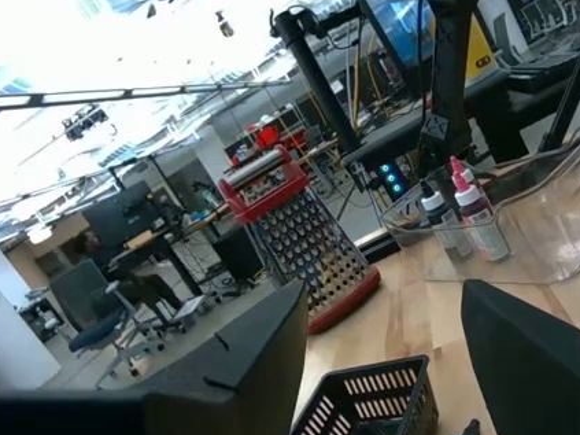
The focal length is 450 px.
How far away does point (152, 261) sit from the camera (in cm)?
430.4

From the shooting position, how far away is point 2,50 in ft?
13.238

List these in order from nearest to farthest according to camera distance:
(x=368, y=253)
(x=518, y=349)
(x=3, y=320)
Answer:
(x=518, y=349) → (x=368, y=253) → (x=3, y=320)

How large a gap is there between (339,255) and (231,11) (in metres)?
4.785

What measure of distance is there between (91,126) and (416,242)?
511.5cm

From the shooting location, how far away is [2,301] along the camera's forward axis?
457.5 cm

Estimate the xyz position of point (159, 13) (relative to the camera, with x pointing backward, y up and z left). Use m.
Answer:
(-4.791, 2.122, 1.331)

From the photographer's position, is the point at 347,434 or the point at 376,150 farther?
the point at 376,150

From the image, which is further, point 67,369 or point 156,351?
point 67,369

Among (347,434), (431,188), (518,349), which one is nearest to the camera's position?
(518,349)

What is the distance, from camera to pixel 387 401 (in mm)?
377

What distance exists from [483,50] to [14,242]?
512.7 cm

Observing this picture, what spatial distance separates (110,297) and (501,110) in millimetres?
3540

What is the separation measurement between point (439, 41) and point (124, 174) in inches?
194.83

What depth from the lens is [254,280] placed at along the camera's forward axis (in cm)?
441.3

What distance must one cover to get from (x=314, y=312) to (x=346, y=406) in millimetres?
237

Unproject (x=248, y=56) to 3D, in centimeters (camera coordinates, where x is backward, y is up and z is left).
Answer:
(-495.9, 176.0, 43.4)

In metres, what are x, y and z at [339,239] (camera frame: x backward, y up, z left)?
(-0.650, -0.032, -0.074)

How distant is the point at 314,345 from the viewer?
0.613 meters

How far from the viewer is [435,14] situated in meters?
0.567

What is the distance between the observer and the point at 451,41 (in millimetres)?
576

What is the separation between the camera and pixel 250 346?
7.2 centimetres

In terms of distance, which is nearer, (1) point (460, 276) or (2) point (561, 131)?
(1) point (460, 276)
